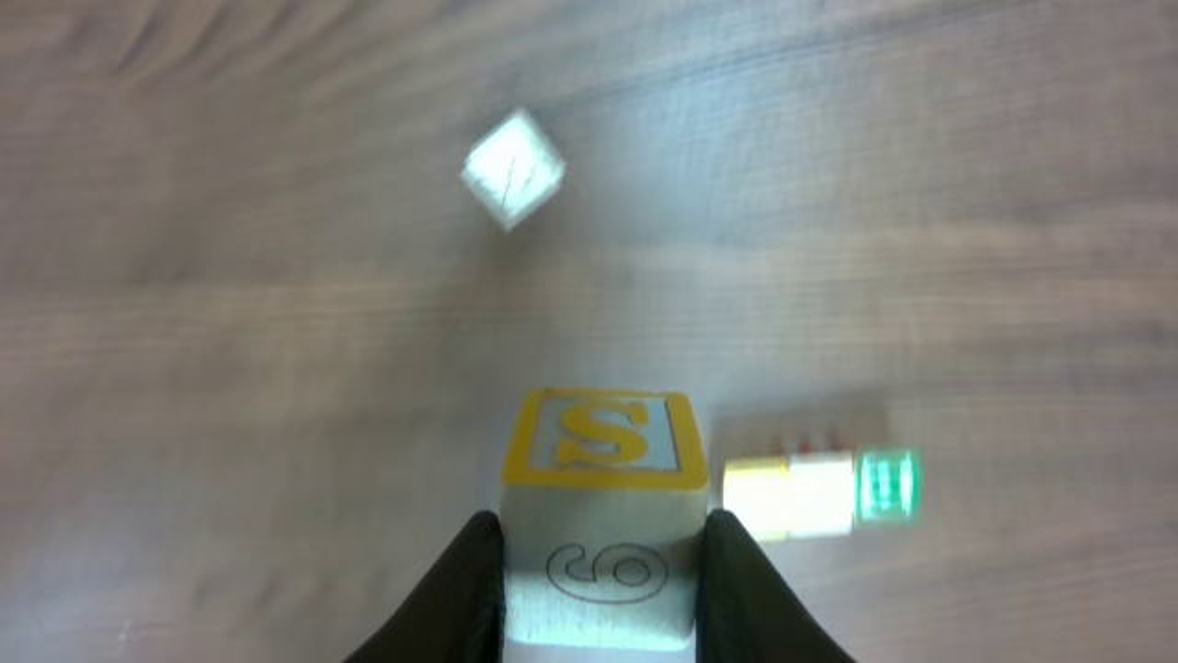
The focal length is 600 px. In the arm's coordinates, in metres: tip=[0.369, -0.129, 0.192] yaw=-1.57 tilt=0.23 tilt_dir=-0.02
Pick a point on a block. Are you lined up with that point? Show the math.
Block: pixel (602, 509)
Spot straight below the gripper: (586, 544)
Offset right in the image ≈ 0.003 m
Offset up in the image ≈ 0.011 m
Image right, in the arm's axes = (cos(yaw), sin(yaw)) = (cos(-1.57), sin(-1.57)) = (0.001, -1.000)
Image up, in the arm's axes = (-sin(yaw), cos(yaw)) = (1.000, 0.001)
Move = offset right * image right + offset up * image up = 0.003 * (0.001, -1.000) + 0.011 * (1.000, 0.001) = (0.011, -0.003) m
New position = tip + move = (0.369, -0.129) + (0.011, -0.003) = (0.380, -0.132) m
Distance to move = sqrt(0.011^2 + (-0.003)^2) = 0.011 m
Lined up (within 0.02 m)? 0.011 < 0.02, so yes
